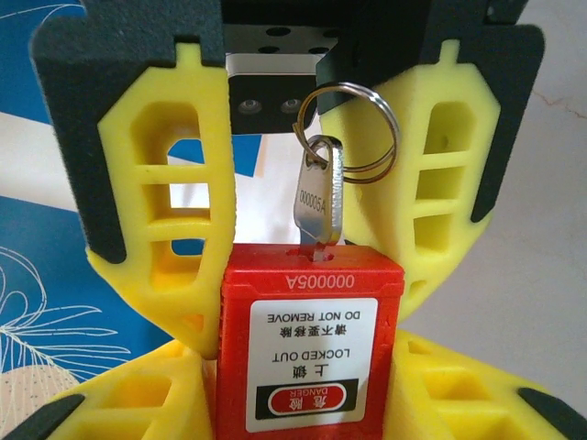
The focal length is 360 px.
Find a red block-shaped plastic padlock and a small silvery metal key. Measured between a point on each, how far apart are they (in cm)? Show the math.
Red block-shaped plastic padlock: pixel (308, 325), depth ~ 7.2 cm
Small silvery metal key: pixel (318, 196), depth ~ 7.8 cm
Offset across the image ~ 2.6 cm
Depth offset = 7.8 - 7.2 = 0.6 cm
Straight-line distance = sqrt(offset across the image**2 + depth offset**2) = sqrt(2.6**2 + 0.6**2) = 2.7 cm
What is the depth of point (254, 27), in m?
0.09
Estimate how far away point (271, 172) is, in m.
0.64
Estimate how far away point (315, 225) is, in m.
0.08
